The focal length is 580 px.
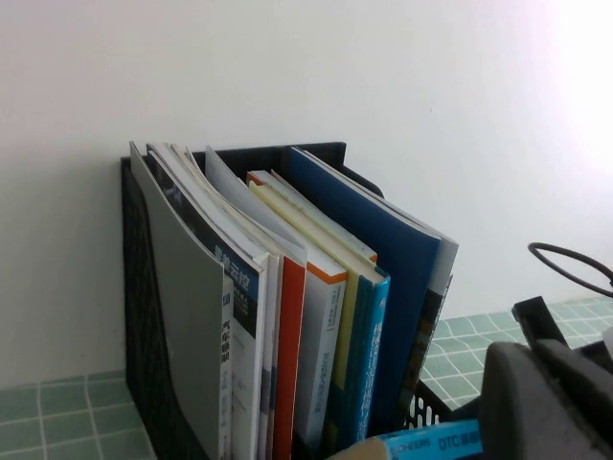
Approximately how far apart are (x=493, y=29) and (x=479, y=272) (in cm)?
37.4

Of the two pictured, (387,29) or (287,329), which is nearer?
(287,329)

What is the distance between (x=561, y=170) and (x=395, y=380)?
518 mm

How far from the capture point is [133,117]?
55.2cm

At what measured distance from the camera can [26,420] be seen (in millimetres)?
601

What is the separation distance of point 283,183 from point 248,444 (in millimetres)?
253

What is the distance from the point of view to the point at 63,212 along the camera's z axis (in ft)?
1.856

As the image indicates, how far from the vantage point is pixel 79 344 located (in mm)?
644

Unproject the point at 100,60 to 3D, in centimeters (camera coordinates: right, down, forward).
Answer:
(-18.2, -15.3, 51.6)

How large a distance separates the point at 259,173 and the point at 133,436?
301 millimetres

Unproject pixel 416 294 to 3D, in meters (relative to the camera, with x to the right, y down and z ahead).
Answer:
(0.089, 0.049, 0.481)

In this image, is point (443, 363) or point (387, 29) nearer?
point (387, 29)

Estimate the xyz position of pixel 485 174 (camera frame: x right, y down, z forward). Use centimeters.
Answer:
(24.5, -8.3, 80.9)

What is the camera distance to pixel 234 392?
42.8 cm

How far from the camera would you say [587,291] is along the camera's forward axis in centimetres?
108.2

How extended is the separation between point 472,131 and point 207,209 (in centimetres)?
45.5

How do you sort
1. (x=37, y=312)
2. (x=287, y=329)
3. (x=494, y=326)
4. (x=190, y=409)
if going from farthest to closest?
(x=494, y=326) > (x=37, y=312) > (x=190, y=409) > (x=287, y=329)

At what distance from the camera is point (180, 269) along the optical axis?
43.5 cm

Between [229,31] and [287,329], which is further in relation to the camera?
[229,31]

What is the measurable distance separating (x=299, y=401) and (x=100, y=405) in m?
0.270

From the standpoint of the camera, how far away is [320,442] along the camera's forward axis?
51.1 cm

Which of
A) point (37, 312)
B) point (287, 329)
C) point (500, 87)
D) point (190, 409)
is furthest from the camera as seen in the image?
point (500, 87)

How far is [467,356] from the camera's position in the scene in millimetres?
852
